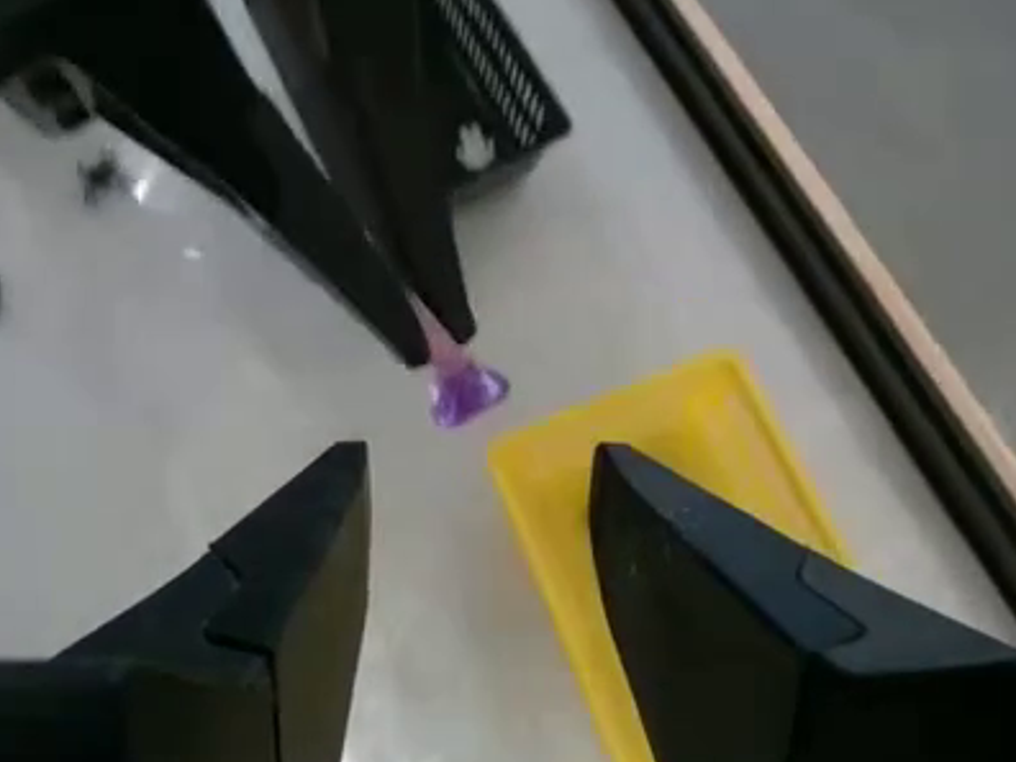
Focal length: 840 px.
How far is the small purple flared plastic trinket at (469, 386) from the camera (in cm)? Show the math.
Actual size ≈ 1.3 cm
Edge pixels: (432, 405), (499, 372)
Apparent size = √((499 − 432)² + (405 − 372)²) = 75 px
Depth = focal length × actual size ÷ apparent size = 840 × 1.3 ÷ 75 = 14.6 cm
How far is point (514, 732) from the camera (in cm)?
35.4
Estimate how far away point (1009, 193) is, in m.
1.300
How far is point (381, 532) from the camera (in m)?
0.385
